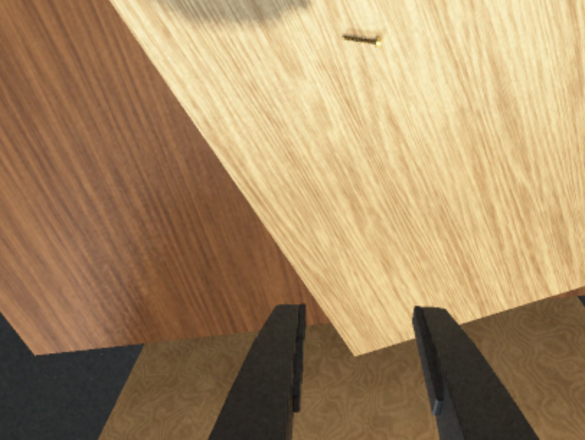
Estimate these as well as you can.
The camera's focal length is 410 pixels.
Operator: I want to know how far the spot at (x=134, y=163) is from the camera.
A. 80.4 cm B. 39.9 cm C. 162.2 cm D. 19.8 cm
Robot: B.
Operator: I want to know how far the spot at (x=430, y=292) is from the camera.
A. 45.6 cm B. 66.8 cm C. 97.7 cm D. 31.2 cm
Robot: A.
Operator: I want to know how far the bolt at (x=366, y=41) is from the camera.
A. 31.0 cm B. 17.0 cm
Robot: A.
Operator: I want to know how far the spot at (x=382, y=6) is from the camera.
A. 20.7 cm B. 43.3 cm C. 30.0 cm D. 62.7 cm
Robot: C.
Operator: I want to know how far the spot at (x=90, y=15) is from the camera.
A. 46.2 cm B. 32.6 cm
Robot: B.
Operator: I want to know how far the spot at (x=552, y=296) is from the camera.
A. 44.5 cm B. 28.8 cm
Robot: A.
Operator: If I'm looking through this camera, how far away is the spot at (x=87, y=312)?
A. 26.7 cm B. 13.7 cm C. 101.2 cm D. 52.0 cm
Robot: D.
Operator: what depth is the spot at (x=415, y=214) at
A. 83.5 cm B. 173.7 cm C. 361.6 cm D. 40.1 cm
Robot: D.
